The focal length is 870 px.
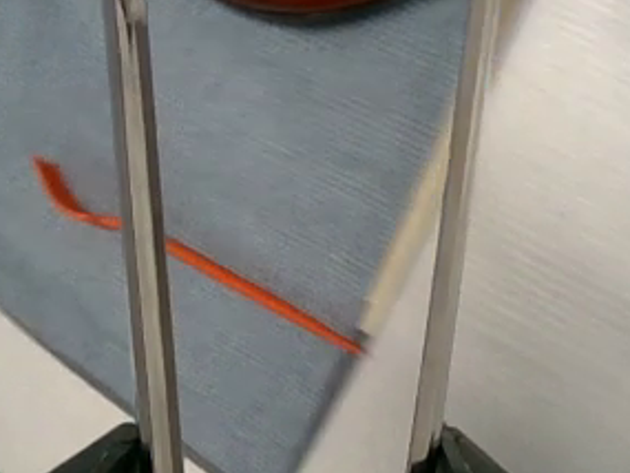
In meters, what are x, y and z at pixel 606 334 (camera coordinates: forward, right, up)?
(0.309, 0.105, -0.036)

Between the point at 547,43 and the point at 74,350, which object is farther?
the point at 74,350

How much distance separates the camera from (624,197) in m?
0.304

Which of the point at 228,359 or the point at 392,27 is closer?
the point at 392,27

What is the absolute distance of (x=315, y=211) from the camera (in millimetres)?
352

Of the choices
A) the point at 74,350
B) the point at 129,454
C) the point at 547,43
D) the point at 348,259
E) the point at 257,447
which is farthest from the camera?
the point at 74,350

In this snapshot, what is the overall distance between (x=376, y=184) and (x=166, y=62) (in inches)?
4.26

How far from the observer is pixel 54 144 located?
0.407m

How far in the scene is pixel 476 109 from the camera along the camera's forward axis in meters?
0.320

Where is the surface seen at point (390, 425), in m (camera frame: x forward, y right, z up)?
(0.349, 0.031, -0.078)

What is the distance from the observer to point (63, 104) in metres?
0.404

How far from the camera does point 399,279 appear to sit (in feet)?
1.123

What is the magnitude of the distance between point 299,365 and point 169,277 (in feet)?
0.241

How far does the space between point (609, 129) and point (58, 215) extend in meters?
0.246

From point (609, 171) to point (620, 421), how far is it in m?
0.090

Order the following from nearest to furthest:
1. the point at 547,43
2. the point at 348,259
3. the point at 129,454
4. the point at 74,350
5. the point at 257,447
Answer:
the point at 129,454 → the point at 547,43 → the point at 348,259 → the point at 257,447 → the point at 74,350

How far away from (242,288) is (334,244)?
0.151ft

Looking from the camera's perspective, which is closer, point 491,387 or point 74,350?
point 491,387

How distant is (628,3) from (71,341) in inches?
11.10

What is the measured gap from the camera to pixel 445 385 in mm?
331

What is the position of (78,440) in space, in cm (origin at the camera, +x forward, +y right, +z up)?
(42.6, -11.9, -10.2)

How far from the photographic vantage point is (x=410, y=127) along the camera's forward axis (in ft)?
1.086

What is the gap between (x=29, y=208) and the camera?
0.415m
